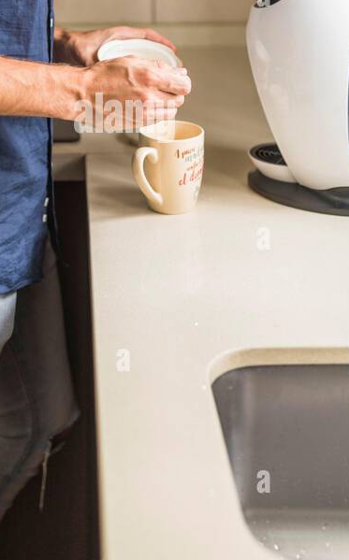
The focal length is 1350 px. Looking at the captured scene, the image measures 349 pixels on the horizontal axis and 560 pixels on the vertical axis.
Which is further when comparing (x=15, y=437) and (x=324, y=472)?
(x=15, y=437)

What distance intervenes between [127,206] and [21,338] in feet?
0.81

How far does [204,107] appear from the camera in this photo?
2.07 meters

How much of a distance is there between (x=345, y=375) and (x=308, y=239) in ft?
0.91

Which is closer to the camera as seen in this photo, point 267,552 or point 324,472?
point 267,552

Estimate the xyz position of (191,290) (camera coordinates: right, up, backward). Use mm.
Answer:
(17, -10, -1383)

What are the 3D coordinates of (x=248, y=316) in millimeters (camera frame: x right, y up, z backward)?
(71, -35, -1316)

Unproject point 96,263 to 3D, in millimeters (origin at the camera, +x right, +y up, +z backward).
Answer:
(-84, 18, -1457)

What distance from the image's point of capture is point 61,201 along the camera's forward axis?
1853 millimetres

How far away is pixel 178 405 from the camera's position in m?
1.14

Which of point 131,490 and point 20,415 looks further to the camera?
point 20,415

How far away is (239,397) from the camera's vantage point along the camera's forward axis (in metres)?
1.29

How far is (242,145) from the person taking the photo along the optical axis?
1895 millimetres

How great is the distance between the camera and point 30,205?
1551 mm

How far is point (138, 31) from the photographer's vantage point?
176 centimetres

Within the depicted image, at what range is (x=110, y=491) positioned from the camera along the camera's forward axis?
1.02 meters

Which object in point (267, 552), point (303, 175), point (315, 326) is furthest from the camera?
point (303, 175)

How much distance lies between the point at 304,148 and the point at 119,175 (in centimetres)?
28

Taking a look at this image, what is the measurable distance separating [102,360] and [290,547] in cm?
27

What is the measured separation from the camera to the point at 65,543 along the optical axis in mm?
2024

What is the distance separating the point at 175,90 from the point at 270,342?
360 millimetres

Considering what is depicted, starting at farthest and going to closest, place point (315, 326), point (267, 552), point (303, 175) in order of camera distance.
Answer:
point (303, 175), point (315, 326), point (267, 552)

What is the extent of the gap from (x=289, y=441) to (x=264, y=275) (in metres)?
0.18
